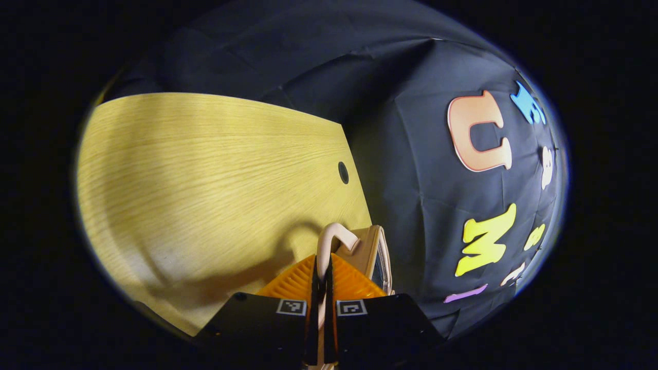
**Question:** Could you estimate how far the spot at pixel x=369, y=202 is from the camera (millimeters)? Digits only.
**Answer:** 488

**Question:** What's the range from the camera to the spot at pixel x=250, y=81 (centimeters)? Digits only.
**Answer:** 32.0

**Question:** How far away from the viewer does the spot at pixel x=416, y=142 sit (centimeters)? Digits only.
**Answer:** 37.8

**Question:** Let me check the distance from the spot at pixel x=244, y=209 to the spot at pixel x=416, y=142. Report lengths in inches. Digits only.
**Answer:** 16.9

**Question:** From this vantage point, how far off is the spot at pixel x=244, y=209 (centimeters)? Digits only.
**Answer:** 11.6

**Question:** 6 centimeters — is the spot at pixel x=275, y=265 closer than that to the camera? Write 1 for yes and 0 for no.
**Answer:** 0

